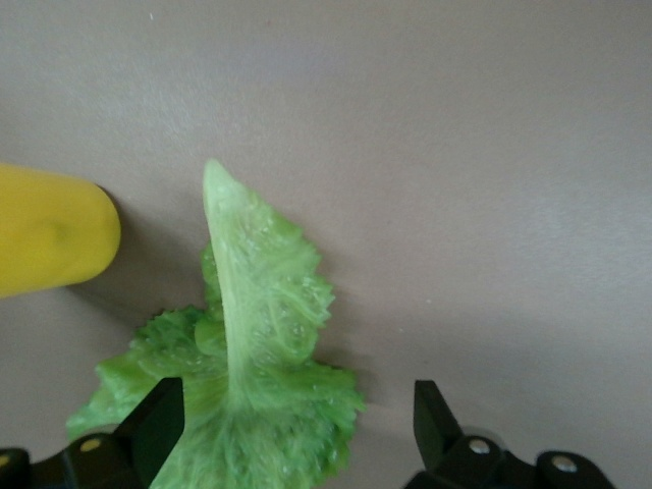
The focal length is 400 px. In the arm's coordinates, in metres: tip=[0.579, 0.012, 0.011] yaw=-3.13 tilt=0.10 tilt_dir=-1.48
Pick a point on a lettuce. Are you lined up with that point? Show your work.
Lettuce: at (270, 413)
Going straight down, the gripper lands at: (302, 389)
Error right in the image ≈ -0.013 m
Error up in the image ≈ -0.010 m
Image right, in the arm's axes = (cos(yaw), sin(yaw)) = (cos(-3.13), sin(-3.13)) = (-1.000, -0.012)
Image up, in the arm's axes = (-sin(yaw), cos(yaw)) = (0.012, -1.000)
Move = error right × image right + error up × image up = -0.013 × (-1.000, -0.012) + (-0.010) × (0.012, -1.000) = (0.013, 0.010) m
New position = tip + move = (0.579, 0.012) + (0.013, 0.010) = (0.592, 0.022) m
Distance to move = √(0.013² + 0.010²) = 0.016 m
Lined up (within 0.02 m)? 0.016 < 0.02, so yes
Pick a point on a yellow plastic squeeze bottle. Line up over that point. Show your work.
Yellow plastic squeeze bottle: at (59, 224)
Going straight down, the gripper lands at: (302, 389)
Error right in the image ≈ -0.079 m
Error up in the image ≈ 0.068 m
Image right, in the arm's axes = (cos(yaw), sin(yaw)) = (cos(-3.13), sin(-3.13)) = (-1.000, -0.012)
Image up, in the arm's axes = (-sin(yaw), cos(yaw)) = (0.012, -1.000)
Move = error right × image right + error up × image up = -0.079 × (-1.000, -0.012) + 0.068 × (0.012, -1.000) = (0.080, -0.067) m
New position = tip + move = (0.579, 0.012) + (0.080, -0.067) = (0.659, -0.055) m
Distance to move = √(0.080² + (-0.067)²) = 0.104 m
Already lined up (within 0.02 m)? 0.104 ≥ 0.02, so no
